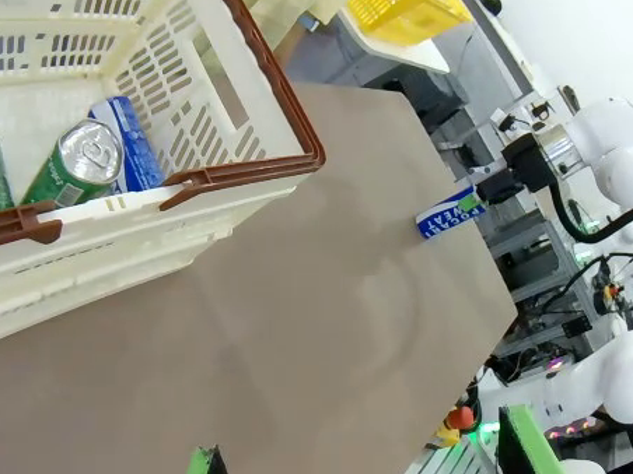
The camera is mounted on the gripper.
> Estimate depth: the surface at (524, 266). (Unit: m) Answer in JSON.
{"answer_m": 3.03}
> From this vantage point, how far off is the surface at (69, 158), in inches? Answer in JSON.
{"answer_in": 12}
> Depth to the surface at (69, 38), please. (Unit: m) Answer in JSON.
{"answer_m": 0.44}
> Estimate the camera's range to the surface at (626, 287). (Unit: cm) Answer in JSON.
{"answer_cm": 262}
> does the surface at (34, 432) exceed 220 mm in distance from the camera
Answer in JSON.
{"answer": true}
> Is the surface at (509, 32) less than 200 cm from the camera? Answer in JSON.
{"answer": false}
